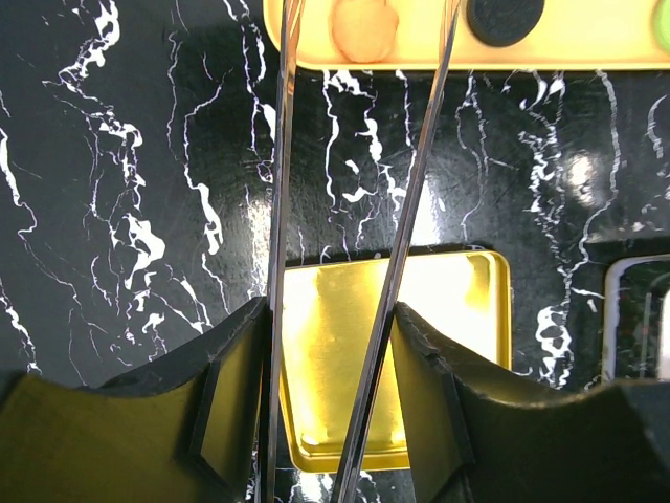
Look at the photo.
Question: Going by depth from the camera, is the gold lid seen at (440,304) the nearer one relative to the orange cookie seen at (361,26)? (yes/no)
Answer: No.

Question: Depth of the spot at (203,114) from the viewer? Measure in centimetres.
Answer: 28.4 cm.

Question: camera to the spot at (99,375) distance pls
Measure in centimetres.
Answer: 33.3 cm.

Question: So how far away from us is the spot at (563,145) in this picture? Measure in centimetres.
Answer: 28.1 cm.

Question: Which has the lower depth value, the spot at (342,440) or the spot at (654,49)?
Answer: The spot at (654,49).

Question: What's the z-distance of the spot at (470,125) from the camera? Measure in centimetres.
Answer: 28.0 cm.

